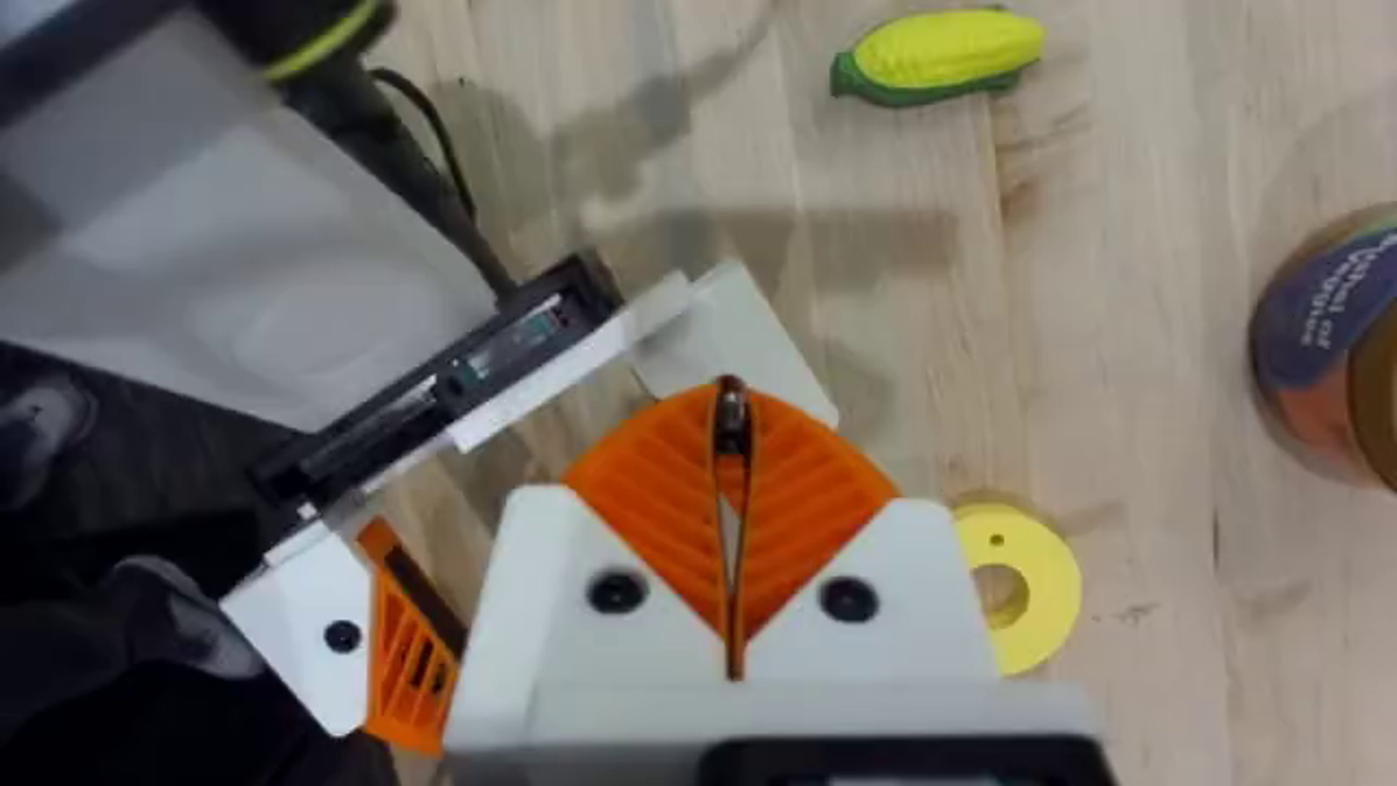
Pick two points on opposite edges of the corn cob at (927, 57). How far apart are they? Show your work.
Physical size ≈ 9.0 cm
Opposite edges: (830, 74), (1045, 38)
Size in pixels = √((1045 - 830)² + (74 - 38)²) = 218 px
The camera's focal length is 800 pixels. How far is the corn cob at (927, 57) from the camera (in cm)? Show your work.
Depth = focal length · physical size / size in pixels = 800 · 9.0 / 218 = 33.0 cm
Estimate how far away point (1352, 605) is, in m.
0.41
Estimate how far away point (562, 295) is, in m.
0.19
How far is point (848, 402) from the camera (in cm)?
39.6
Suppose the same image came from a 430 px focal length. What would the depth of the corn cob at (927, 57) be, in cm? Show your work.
Depth = focal length · physical size / size in pixels = 430 · 9.0 / 218 = 17.8 cm
